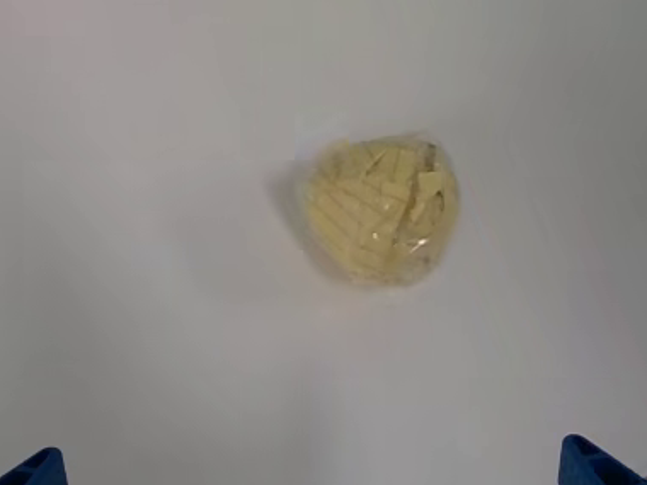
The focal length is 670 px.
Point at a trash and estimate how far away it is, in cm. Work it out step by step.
Location: (382, 206)
Edges: (371, 139), (384, 287)
Size in pixels = √((384 - 371)² + (287 - 139)²) = 149 px
Actual size ≈ 6.2 cm
Distance = focal length · actual size / size in pixels = 670 · 6.2 / 149 = 27.9 cm
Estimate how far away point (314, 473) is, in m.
0.291
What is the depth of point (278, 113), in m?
0.334
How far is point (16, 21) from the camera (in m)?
0.328
